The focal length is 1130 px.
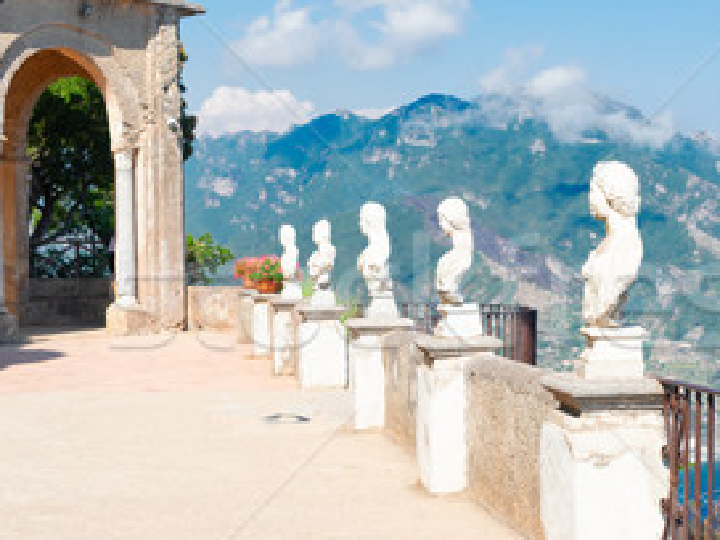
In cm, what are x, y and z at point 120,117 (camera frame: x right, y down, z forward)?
(-478, -306, 2358)

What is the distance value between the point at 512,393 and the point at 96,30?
1766 cm

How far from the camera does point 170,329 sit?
77.9 feet

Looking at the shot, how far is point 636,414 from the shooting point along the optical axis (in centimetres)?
562

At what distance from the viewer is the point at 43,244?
110 ft

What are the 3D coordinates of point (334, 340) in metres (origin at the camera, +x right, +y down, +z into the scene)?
(-0.32, 0.94, 15.15)

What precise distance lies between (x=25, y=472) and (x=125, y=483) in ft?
3.29

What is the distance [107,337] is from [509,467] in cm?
1654

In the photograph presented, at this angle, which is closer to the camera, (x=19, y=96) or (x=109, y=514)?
(x=109, y=514)

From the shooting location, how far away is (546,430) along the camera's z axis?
6075 mm

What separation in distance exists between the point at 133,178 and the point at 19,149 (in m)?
3.81

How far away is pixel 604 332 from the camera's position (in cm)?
571

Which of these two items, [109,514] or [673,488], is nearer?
[673,488]

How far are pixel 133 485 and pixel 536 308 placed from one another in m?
3.86

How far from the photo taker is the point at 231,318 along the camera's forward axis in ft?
77.9

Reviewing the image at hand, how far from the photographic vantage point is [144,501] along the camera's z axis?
861 cm

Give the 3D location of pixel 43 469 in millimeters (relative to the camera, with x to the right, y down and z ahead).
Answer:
(-2646, 1691, 9852)

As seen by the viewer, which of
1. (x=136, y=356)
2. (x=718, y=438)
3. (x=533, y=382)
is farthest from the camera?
(x=136, y=356)

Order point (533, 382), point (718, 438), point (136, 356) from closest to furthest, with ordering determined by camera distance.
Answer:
1. point (718, 438)
2. point (533, 382)
3. point (136, 356)

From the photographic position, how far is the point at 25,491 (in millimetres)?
9002

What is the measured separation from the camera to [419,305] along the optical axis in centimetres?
1287

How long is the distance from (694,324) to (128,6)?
1380 centimetres

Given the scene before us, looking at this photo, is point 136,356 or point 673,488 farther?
point 136,356
